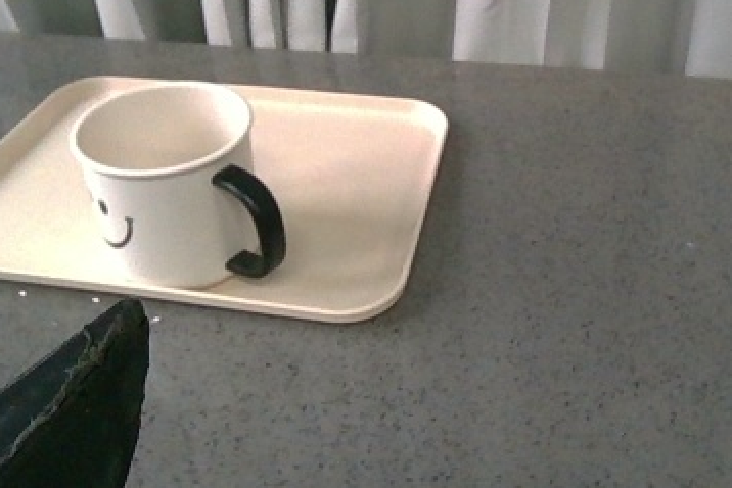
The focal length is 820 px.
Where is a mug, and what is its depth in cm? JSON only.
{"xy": [164, 184], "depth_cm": 40.2}
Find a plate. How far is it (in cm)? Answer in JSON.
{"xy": [360, 176], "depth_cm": 54.6}
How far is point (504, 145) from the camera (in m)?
0.582
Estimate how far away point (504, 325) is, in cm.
43.1
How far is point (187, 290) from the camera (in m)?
0.444
